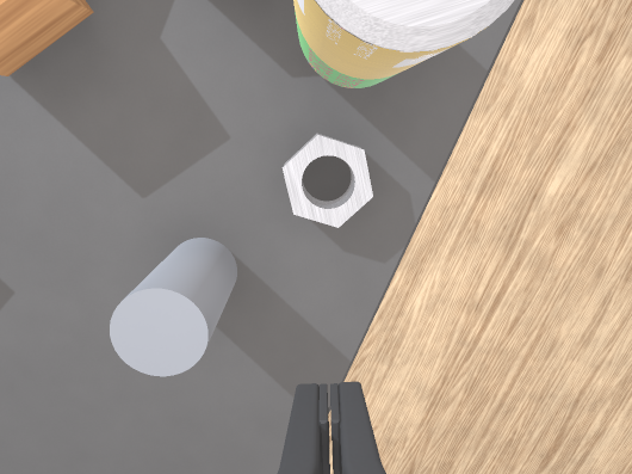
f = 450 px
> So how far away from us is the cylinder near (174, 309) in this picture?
17.0 cm from the camera.
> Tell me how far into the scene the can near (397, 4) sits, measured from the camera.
Looks like 8.8 cm.
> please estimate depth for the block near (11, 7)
Its depth is about 16.9 cm.
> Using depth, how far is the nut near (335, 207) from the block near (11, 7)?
About 14.5 cm.
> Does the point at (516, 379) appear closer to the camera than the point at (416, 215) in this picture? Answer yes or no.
No.
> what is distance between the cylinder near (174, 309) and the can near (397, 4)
The distance is about 12.9 cm.
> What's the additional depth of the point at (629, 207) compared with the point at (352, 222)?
Looks like 66.8 cm.
